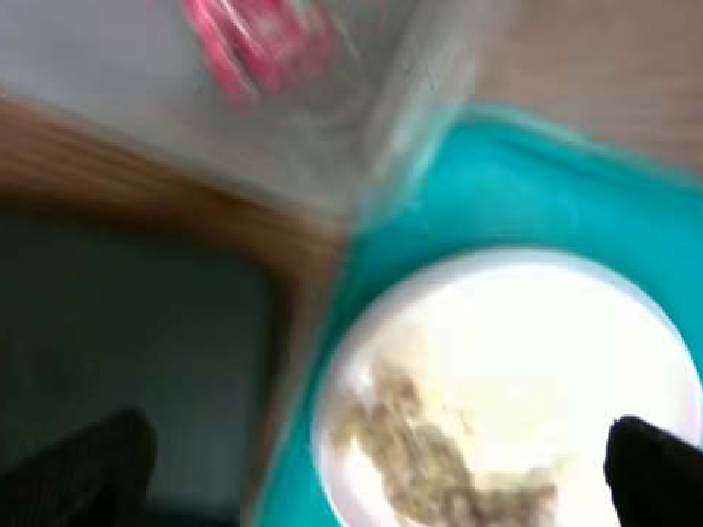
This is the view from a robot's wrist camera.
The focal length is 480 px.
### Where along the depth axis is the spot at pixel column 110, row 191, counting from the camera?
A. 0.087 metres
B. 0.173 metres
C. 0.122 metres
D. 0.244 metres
D. 0.244 metres

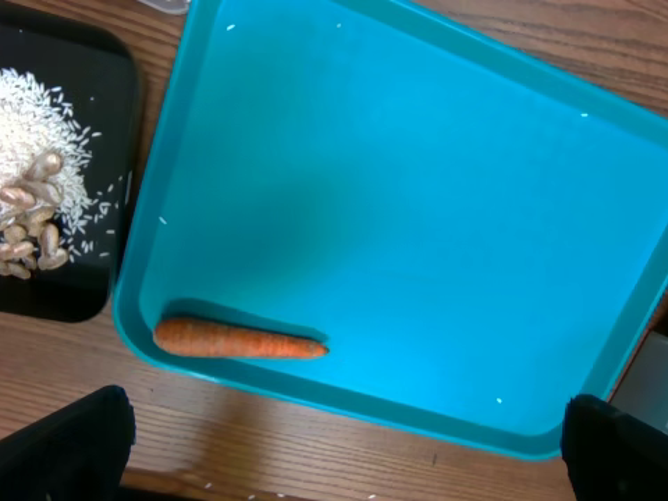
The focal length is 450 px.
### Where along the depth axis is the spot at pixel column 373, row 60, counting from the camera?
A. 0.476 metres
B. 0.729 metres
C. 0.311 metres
C. 0.311 metres

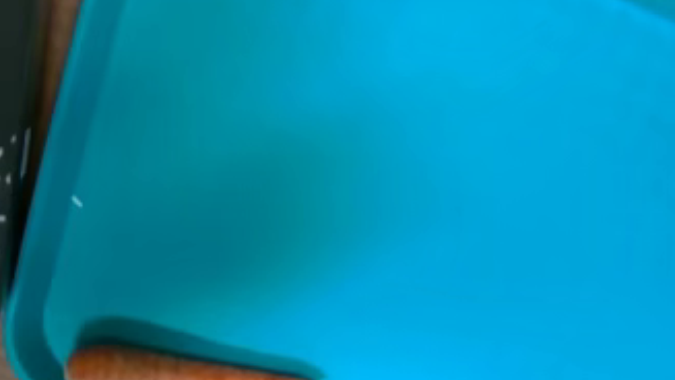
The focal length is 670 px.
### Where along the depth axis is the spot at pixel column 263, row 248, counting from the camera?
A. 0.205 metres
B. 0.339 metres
B. 0.339 metres

